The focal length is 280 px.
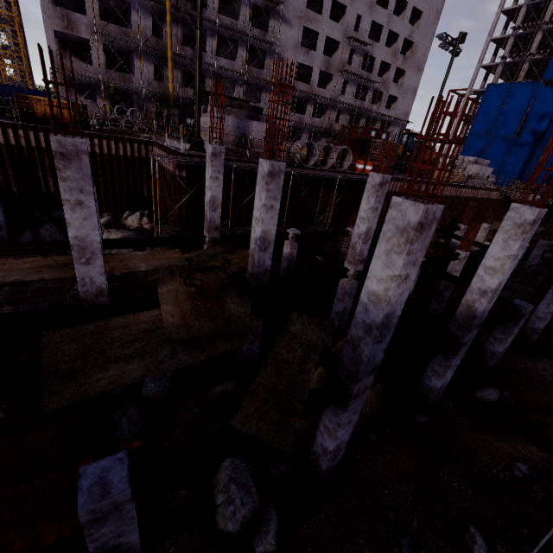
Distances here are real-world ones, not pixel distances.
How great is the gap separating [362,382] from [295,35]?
46.9 metres

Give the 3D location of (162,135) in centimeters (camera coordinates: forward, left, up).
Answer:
(2991, 1229, 1528)

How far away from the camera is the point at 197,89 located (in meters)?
15.0

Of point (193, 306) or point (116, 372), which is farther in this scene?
point (193, 306)

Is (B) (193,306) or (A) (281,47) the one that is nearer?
(B) (193,306)

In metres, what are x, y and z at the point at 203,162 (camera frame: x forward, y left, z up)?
(14.52, 3.83, 6.01)

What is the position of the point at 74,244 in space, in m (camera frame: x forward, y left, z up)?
(6.50, 4.74, 0.74)

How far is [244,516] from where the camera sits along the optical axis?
6.41 m

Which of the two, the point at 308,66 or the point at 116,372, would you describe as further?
the point at 308,66

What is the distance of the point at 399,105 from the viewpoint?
170 feet

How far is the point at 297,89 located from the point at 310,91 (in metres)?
3.98

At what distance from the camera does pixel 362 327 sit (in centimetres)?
571

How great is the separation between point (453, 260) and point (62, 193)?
19.4 meters

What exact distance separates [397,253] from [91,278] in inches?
282

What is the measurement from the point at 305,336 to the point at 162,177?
56.9 ft

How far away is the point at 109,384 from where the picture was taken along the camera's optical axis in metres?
5.39

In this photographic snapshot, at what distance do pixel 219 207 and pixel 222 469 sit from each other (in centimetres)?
1027

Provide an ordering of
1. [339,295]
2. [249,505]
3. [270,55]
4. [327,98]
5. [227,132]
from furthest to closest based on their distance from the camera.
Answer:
1. [327,98]
2. [270,55]
3. [227,132]
4. [339,295]
5. [249,505]

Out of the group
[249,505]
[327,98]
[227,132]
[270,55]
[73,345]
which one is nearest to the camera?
[73,345]

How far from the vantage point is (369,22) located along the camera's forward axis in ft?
137

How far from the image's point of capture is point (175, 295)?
8.38 meters

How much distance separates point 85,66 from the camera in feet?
94.0

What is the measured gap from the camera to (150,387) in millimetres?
9820
